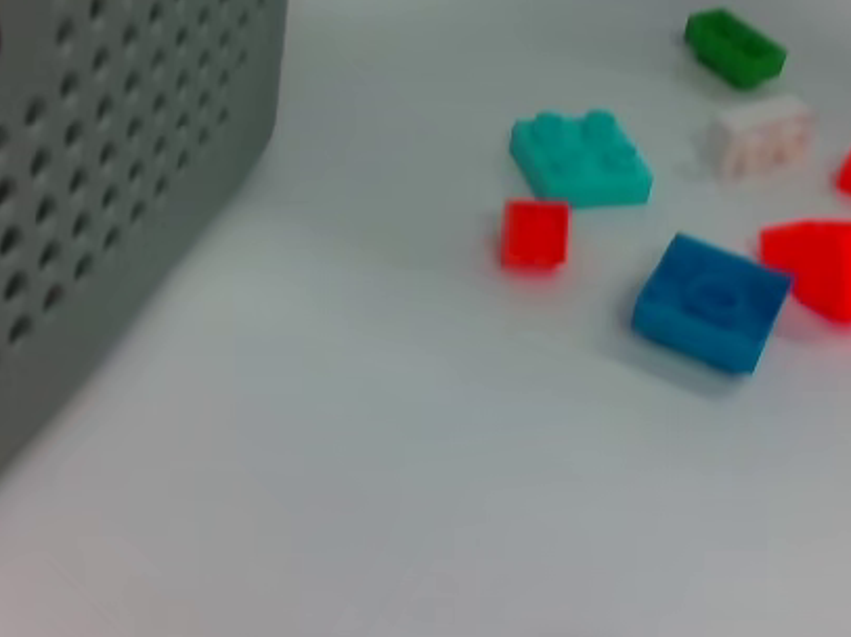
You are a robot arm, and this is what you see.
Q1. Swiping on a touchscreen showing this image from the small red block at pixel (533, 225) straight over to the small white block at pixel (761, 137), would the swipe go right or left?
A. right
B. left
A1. A.

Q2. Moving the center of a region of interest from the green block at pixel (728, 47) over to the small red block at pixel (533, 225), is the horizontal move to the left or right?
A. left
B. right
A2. A.

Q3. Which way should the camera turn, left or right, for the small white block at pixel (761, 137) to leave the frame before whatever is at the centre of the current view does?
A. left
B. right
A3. A.

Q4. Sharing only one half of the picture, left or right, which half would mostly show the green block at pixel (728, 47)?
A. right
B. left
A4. A.

